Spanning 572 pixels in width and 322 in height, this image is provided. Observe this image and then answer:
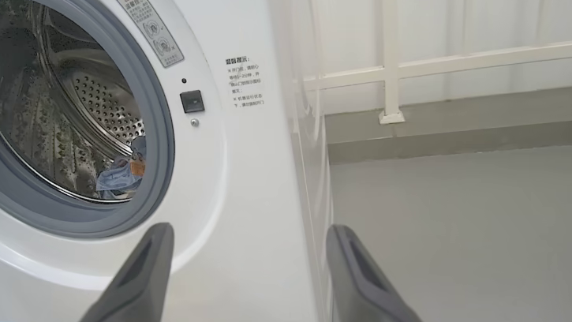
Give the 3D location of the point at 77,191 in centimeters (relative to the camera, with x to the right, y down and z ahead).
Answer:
(-31.2, 4.5, 54.1)

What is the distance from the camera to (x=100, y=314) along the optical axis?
0.064 meters

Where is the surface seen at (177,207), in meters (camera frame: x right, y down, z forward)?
(-0.125, 0.053, 0.432)

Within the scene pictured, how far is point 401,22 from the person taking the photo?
1.065m

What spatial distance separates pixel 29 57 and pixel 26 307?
16.38 inches

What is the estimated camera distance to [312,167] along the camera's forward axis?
1.612 feet

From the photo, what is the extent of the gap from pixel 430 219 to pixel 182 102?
0.660 metres

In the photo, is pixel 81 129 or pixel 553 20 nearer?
pixel 81 129

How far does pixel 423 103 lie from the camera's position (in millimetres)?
1213

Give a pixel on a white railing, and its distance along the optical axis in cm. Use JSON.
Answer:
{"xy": [523, 55], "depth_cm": 106.4}

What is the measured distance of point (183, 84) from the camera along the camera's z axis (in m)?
0.363

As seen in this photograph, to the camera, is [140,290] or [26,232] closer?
[140,290]

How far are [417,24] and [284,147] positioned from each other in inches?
33.61

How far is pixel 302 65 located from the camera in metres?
0.463

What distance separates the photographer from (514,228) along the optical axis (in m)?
0.793

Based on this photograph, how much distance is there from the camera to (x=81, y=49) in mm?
641

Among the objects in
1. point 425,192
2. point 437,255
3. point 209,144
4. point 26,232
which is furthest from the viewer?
point 425,192

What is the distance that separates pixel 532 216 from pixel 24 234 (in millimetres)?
903
